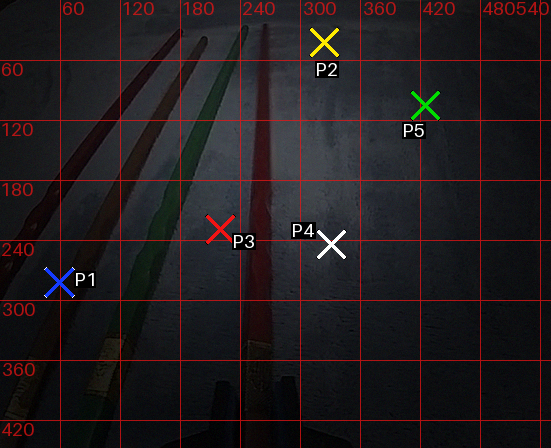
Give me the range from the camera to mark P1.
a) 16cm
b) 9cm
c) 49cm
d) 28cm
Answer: a
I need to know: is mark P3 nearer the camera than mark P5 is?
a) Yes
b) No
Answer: a
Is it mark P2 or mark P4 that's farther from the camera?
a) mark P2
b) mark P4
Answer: a
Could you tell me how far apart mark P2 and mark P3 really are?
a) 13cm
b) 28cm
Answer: a
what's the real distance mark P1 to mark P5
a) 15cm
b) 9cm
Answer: a
